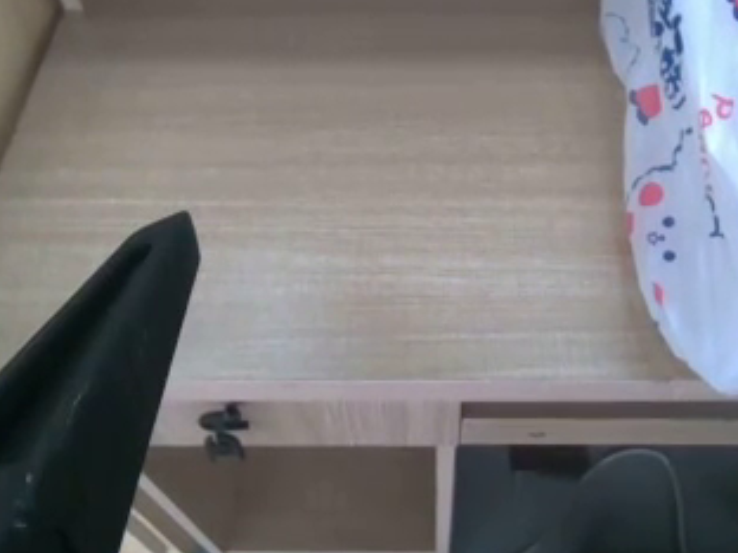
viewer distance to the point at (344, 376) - 0.394 m
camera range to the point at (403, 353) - 0.400 m
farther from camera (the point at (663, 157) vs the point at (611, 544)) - the point at (611, 544)
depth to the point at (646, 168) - 0.410 m
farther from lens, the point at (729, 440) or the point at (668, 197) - the point at (729, 440)
